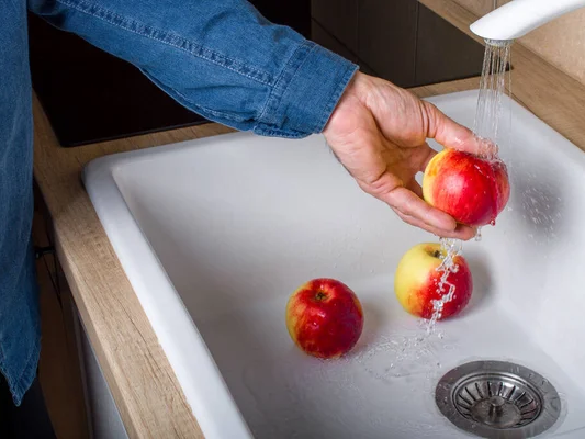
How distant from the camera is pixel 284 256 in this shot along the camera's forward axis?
3.48ft

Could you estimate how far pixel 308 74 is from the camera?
0.83 metres

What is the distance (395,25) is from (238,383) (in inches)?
23.2

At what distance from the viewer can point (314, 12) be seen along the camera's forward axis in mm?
1375

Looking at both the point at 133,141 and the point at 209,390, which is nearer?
the point at 209,390

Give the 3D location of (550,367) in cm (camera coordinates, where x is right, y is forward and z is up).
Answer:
(27, 94, -16)

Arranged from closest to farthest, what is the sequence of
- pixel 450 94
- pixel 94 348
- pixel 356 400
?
pixel 94 348
pixel 356 400
pixel 450 94

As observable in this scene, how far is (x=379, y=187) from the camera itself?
2.93 ft

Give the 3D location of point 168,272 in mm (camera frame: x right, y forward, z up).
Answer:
(-139, 1001, -60)

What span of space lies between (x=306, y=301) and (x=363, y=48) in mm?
456

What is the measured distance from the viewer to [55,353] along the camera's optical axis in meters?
1.17

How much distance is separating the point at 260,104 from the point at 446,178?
0.19 m

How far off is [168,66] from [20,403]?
1.26ft

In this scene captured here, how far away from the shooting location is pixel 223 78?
835mm

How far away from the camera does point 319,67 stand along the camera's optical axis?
32.8 inches

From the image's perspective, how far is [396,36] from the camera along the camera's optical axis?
4.09ft

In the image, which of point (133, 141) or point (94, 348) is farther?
point (133, 141)

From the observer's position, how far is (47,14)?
2.78 feet

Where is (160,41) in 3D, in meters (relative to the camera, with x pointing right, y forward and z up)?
(-0.12, 0.83, 0.17)

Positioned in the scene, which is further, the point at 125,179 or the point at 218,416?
the point at 125,179

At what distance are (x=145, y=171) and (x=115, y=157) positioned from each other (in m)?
0.04

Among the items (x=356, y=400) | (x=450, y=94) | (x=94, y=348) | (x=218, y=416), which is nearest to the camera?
(x=218, y=416)

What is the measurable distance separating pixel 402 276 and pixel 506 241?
0.14 m
